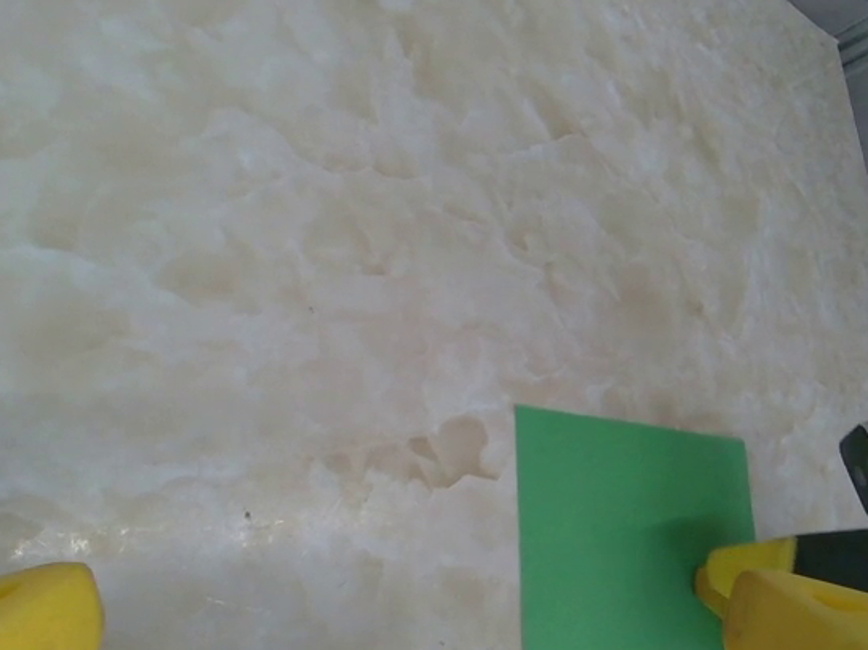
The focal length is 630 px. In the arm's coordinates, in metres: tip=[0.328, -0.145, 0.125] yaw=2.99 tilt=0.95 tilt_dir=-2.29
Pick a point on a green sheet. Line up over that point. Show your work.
Green sheet: at (627, 503)
Spot straight below the gripper: (175, 579)
Offset right in the image ≈ 0.211 m
Offset up in the image ≈ 0.033 m
Image right, in the arm's axes = (cos(yaw), sin(yaw)) = (cos(2.99), sin(2.99)) = (-0.989, 0.151)
Image up, in the arm's axes = (-sin(yaw), cos(yaw)) = (-0.151, -0.989)
Move = offset right × image right + offset up × image up = 0.211 × (-0.989, 0.151) + 0.033 × (-0.151, -0.989) = (-0.214, -0.001) m
Goal = tip + move = (0.328, -0.145) + (-0.214, -0.001) = (0.114, -0.146) m
Distance to move = √((-0.214)² + (-0.001)²) = 0.214 m
Lined up before moving (within 0.02 m)? 0.214 ≥ 0.02, so no
